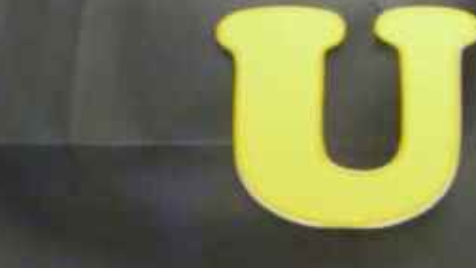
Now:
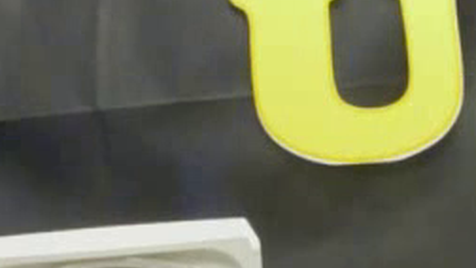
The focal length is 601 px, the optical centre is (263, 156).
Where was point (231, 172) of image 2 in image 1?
[206, 223]
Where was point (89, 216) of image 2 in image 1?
[53, 252]
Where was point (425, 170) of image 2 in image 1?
[410, 239]
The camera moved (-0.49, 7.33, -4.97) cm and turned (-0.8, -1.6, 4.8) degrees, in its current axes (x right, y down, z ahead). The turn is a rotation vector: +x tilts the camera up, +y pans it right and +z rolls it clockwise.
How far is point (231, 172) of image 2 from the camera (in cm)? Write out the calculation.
In image 1: (206, 223)
Lens distortion: too large to triangulate
Estimated depth ≈ 90.6 cm
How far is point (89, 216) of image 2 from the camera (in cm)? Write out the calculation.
In image 1: (53, 252)
Lens distortion: too large to triangulate
Estimated depth ≈ 95.1 cm
